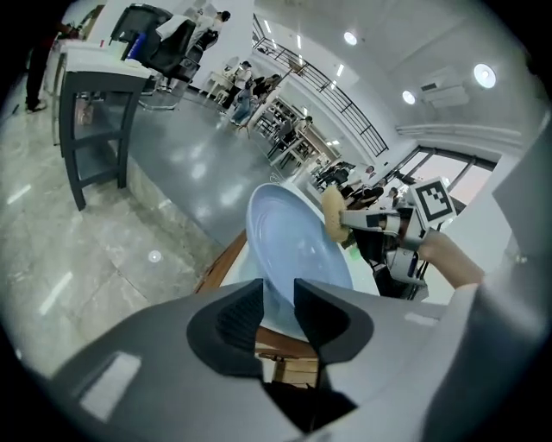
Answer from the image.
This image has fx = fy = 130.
How far from the spot at pixel (x=332, y=136) is the spot at pixel (x=227, y=228) (millimeters)? No need to be exact.

About 5427 mm

Is the spot at pixel (x=237, y=109) nearer to the point the photo was taken from than the spot at pixel (x=243, y=196)?

Nope

the spot at pixel (x=266, y=115) or the spot at pixel (x=235, y=180) nearer to camera

The spot at pixel (x=235, y=180)

Q: distance between the spot at pixel (x=235, y=180) and the spot at pixel (x=243, y=196) (millimeters)? No need to be exact.

About 202 mm

What depth would a depth sensor at the camera report for the spot at pixel (x=332, y=136) (millimeters)? No need to be exact.

About 4365 mm

Depth estimate for the spot at pixel (x=227, y=228), please. Measure in millimeters. No need to be exact.

About 769 mm

At what distance from the camera does the spot at pixel (x=218, y=239) appear (millimeters)? No need to be exact.

About 675 mm

